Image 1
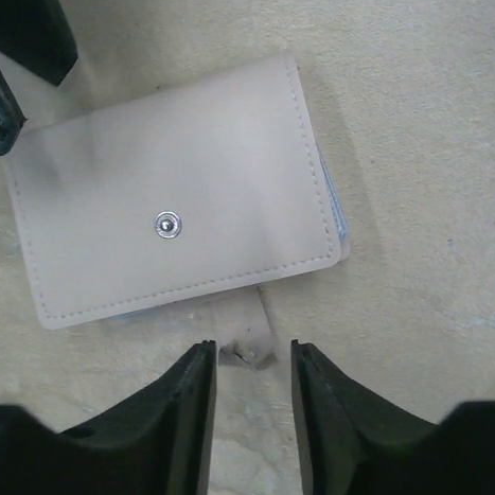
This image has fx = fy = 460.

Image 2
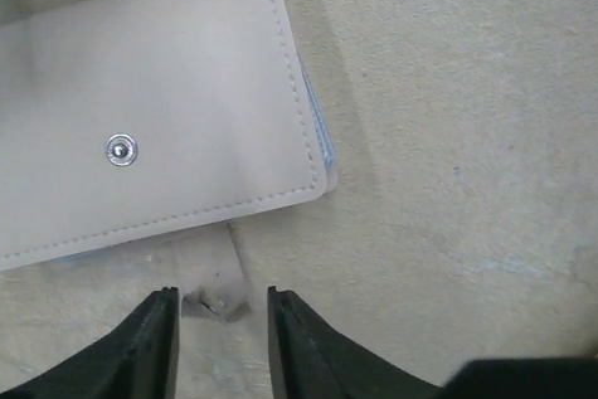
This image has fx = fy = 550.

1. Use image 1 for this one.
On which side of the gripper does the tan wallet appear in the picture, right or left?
left
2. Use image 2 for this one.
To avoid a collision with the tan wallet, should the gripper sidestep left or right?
right
